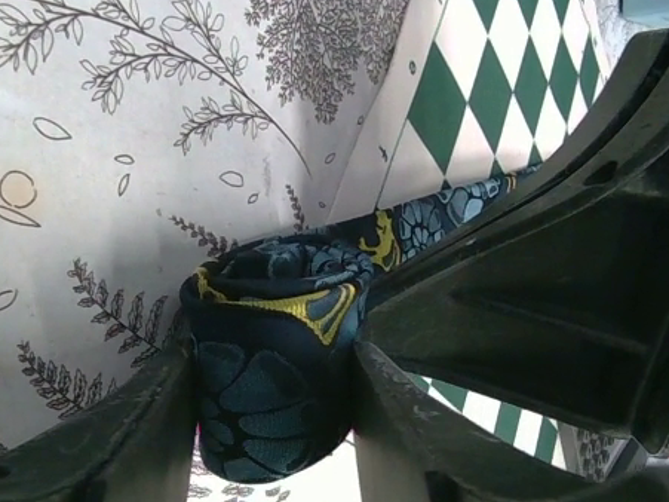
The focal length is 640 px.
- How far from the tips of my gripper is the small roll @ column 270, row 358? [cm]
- 2.4 centimetres
